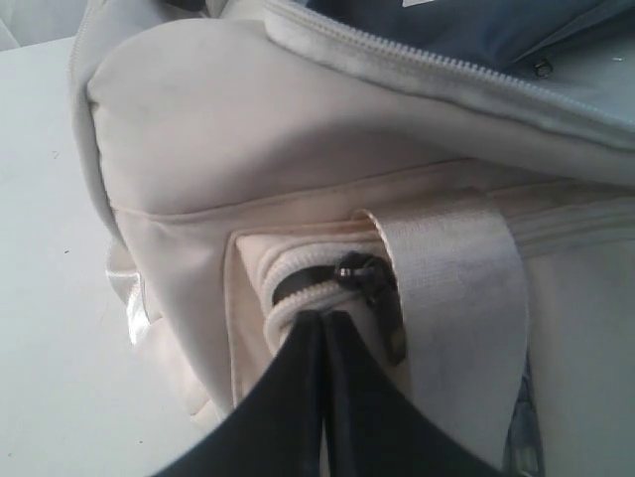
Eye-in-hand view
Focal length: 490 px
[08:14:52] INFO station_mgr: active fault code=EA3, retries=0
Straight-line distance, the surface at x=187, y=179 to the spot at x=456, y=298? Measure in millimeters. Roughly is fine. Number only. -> 69
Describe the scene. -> A pale beige-pink fabric item with zippers, seams and a wide strap fills most of the view, resting on a plain light surface. Dark blue-grey material shows at the top right. The dark fingers of a gripper reach in from the bottom centre.
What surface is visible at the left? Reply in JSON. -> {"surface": "plain, smooth, pale grey or white"}
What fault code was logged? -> Fault code EA3
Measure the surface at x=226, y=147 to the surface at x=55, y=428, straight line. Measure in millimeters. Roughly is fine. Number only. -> 200
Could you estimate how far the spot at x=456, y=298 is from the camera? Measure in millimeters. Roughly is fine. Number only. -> 109
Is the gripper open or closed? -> The gripper looks closed, with its dark fingers meeting at the bottom of the view.
